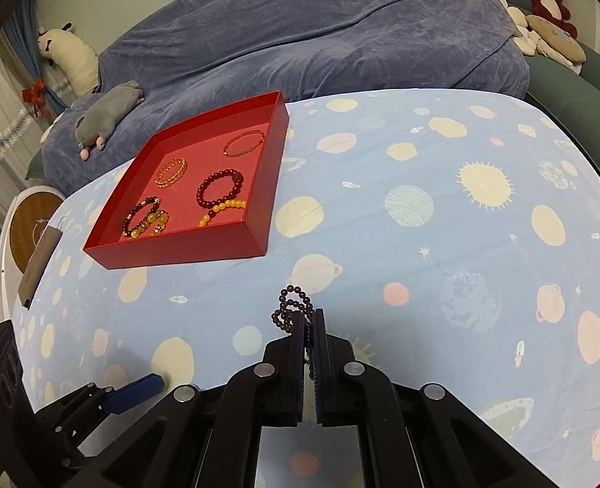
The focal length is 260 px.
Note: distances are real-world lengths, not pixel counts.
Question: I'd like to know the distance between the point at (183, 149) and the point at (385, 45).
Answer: The 3D distance between the point at (183, 149) and the point at (385, 45) comes to 73.5 cm.

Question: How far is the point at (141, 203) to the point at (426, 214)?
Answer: Going straight from the point at (141, 203) to the point at (426, 214) covers 36.4 cm.

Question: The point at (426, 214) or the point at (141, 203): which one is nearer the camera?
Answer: Out of the point at (426, 214) and the point at (141, 203), closest to the camera is the point at (426, 214).

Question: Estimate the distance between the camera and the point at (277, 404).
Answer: The camera sees the point at (277, 404) at a depth of 6.6 cm.

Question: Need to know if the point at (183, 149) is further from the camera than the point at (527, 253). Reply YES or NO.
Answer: YES

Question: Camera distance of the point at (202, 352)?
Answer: The point at (202, 352) lies at roughly 18.8 cm from the camera.

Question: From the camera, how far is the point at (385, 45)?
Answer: The camera sees the point at (385, 45) at a depth of 63.5 cm.

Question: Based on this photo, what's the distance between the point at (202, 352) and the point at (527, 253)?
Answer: distance from the point at (202, 352) to the point at (527, 253) is roughly 29.4 cm

